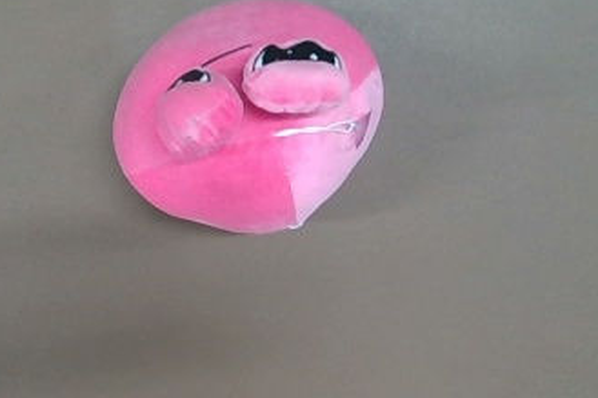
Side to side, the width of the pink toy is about 17.4 centimeters.
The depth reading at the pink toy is 39.4 centimeters.
